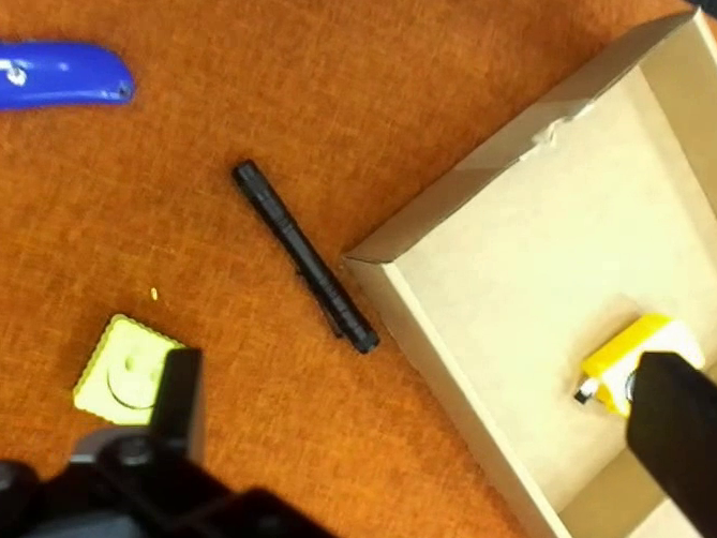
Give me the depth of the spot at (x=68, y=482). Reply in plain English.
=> The spot at (x=68, y=482) sits about 11.2 cm away.
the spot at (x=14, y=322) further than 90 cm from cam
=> No.
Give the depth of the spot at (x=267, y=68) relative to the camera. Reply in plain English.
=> Somewhere near 43.4 cm.
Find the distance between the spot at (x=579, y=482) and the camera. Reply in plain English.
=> Depth: 53.8 cm.
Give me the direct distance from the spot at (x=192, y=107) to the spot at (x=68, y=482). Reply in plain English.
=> It's about 33.3 cm.
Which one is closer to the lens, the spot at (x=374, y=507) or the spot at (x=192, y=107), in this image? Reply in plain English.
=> The closer one is the spot at (x=192, y=107).
